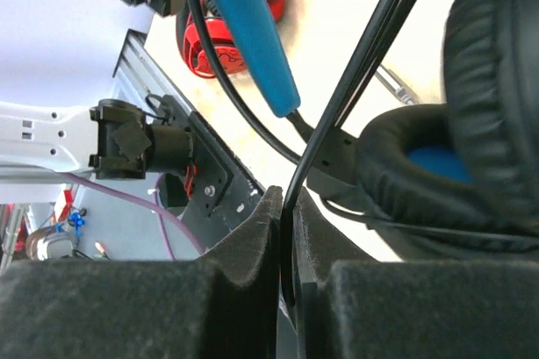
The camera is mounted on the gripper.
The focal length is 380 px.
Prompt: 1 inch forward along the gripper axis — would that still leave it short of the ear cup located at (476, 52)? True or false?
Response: False.

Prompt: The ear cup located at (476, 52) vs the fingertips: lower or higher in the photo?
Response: Higher.

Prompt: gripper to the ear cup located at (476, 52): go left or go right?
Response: right

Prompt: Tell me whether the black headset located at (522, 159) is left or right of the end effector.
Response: right

